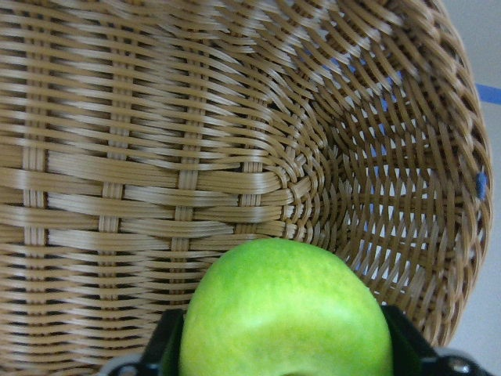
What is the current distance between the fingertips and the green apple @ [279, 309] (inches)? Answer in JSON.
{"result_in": 1.8}

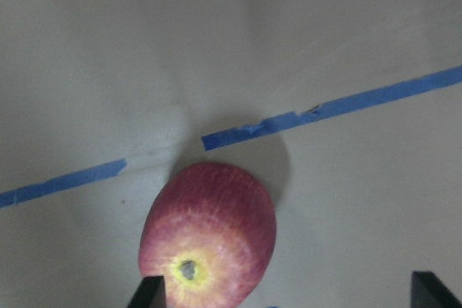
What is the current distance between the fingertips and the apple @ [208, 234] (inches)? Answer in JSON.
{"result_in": 2.0}

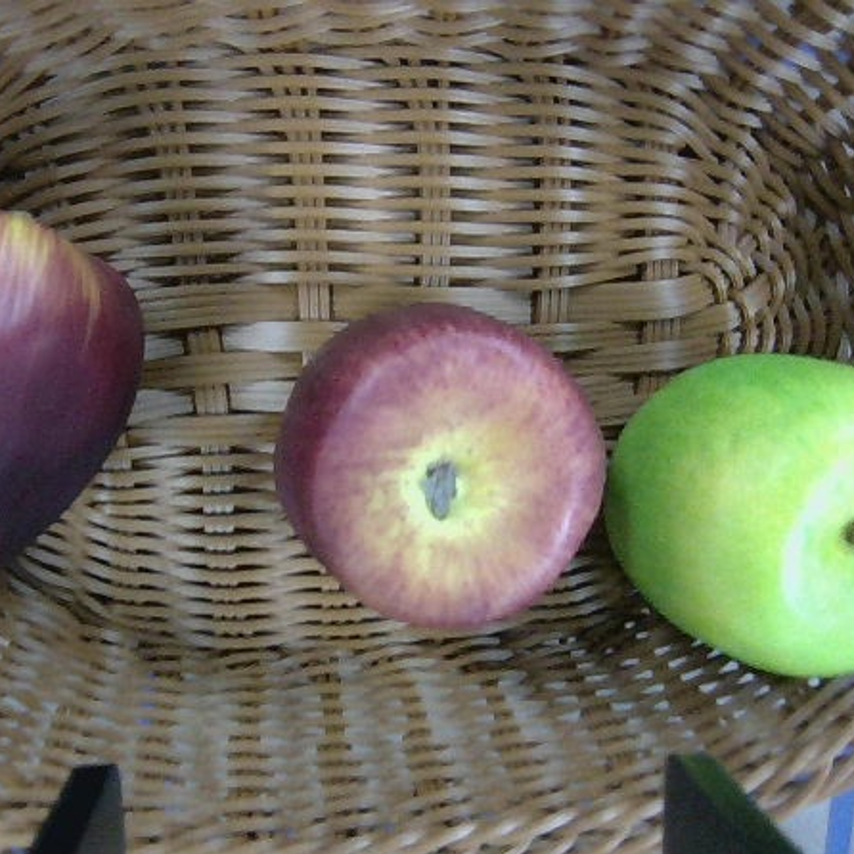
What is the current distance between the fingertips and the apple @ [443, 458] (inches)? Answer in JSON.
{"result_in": 2.6}

